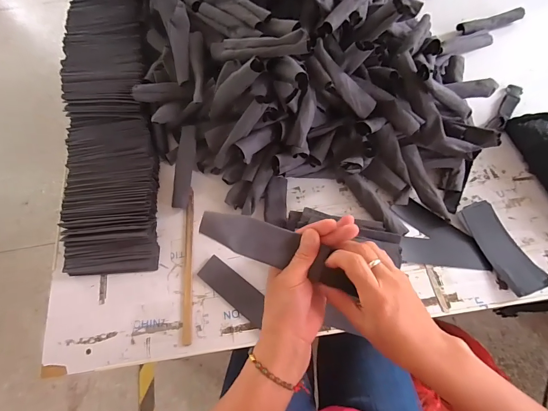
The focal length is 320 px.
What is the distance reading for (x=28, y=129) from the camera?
5.668 feet

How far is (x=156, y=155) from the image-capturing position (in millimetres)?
614

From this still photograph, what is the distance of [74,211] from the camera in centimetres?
53.3

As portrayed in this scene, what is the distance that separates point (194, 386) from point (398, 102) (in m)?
1.122

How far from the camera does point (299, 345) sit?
0.337m

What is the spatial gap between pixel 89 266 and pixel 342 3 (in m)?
0.599

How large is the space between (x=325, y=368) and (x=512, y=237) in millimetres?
398

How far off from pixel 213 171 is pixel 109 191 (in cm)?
19.0

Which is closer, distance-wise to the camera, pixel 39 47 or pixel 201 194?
pixel 201 194

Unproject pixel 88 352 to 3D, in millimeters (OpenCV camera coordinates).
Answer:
(-288, 229, 477)

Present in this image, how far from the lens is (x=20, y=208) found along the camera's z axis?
163.7 cm

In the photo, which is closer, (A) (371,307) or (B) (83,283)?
(A) (371,307)

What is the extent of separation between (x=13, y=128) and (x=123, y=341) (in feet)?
5.996

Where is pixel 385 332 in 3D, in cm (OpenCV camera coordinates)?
(10.4, 12.0, 31.1)

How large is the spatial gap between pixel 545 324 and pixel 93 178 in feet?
5.125

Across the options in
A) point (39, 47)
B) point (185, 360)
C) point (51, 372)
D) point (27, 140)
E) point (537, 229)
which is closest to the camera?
point (51, 372)

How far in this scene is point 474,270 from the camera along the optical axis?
0.542m

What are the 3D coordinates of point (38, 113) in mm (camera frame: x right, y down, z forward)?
(-1379, -535, 1779)

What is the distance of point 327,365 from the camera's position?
0.611m

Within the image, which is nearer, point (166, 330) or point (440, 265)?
point (166, 330)

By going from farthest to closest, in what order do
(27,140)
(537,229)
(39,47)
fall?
(39,47) → (27,140) → (537,229)

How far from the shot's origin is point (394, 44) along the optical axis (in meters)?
0.608

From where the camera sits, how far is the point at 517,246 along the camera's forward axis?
0.565 meters
